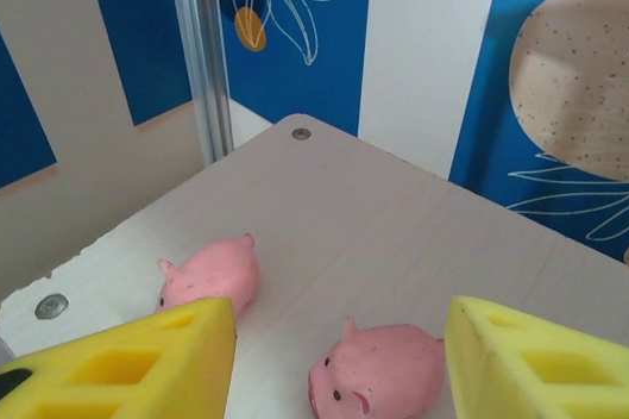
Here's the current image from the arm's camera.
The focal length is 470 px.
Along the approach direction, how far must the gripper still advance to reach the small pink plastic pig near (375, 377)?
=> around 3.2 cm
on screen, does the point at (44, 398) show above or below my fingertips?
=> below
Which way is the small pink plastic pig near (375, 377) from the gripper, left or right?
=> right
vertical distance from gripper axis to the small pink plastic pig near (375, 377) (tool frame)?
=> down: 6.0 cm
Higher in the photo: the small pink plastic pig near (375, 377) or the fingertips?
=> the fingertips
